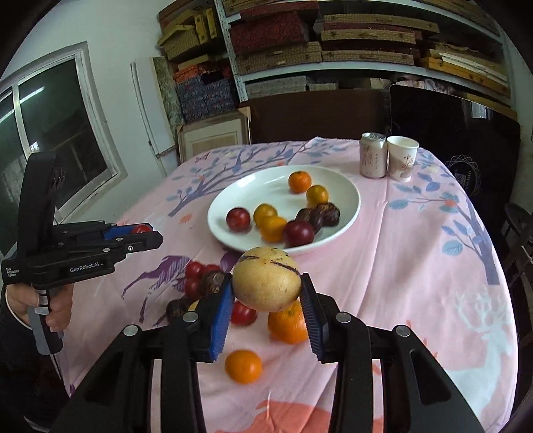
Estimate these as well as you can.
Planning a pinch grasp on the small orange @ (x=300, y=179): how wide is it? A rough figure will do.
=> That'd be about 43 millimeters.
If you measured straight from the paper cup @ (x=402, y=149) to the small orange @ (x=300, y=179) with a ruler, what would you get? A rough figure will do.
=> roughly 218 millimeters
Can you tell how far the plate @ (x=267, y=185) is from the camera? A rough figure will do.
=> The camera is 428 millimeters from the plate @ (x=267, y=185).
